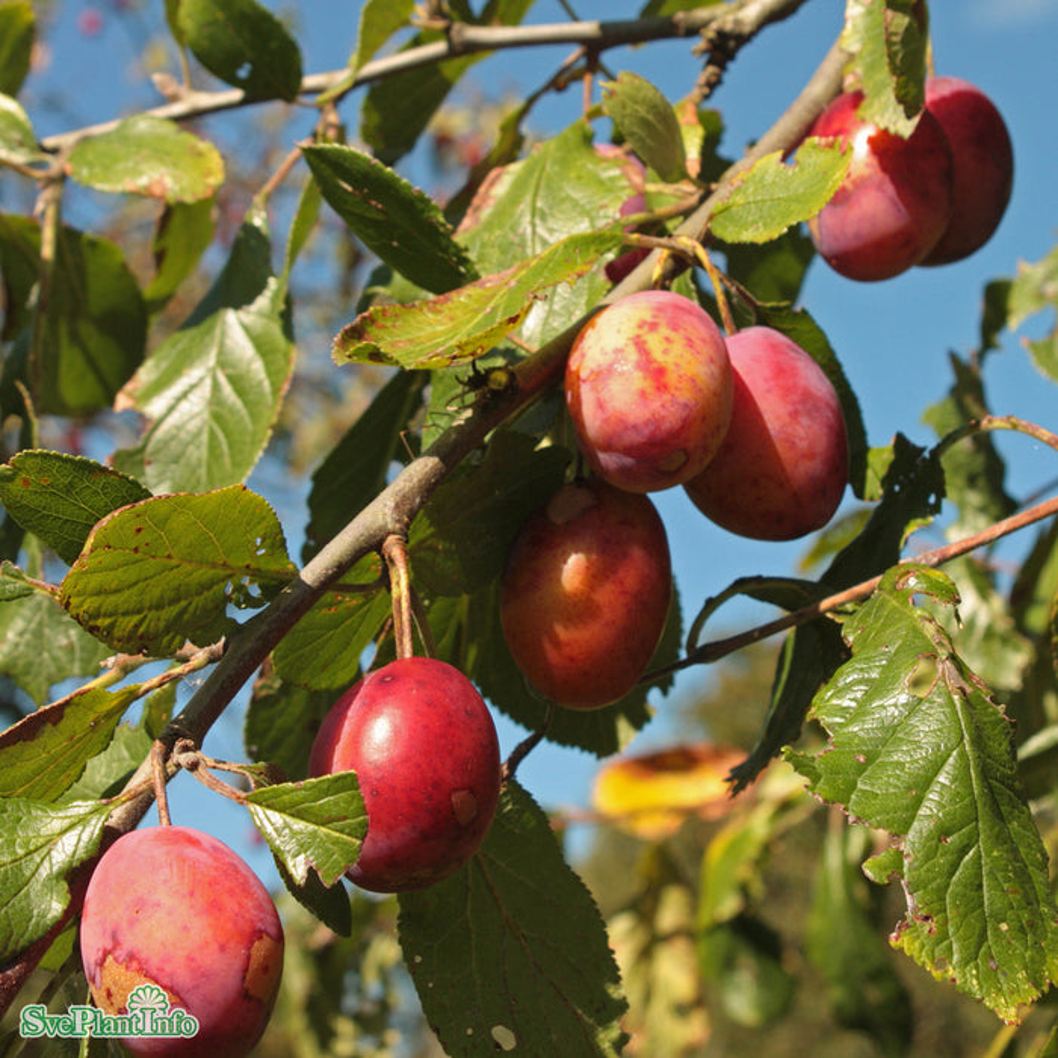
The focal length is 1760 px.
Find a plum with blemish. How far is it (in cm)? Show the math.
Pixel: (414, 770)
Edge pixels: (405, 658), (423, 887)
Size in the image = sqrt((423 - 405)**2 + (887 - 658)**2) = 230 px
Actual size ~ 4.0 cm
Depth = focal length * actual size / size in the image = 1760 * 4.0 / 230 = 30.6 cm
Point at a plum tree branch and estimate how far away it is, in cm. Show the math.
Pixel: (443, 457)
Edge pixels: (111, 825), (842, 52)
Size in the image = sqrt((842 - 111)**2 + (825 - 52)**2) = 1064 px
Actual size ~ 19.6 cm
Depth = focal length * actual size / size in the image = 1760 * 19.6 / 1064 = 32.4 cm
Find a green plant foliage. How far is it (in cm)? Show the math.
Pixel: (467, 310)
Edge pixels: (337, 361), (618, 244)
Size in the image = sqrt((618 - 337)**2 + (361 - 244)**2) = 304 px
Actual size ~ 5.7 cm
Depth = focal length * actual size / size in the image = 1760 * 5.7 / 304 = 33.0 cm
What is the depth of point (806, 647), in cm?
38.8
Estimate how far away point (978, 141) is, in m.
0.434
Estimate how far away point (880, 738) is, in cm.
32.9
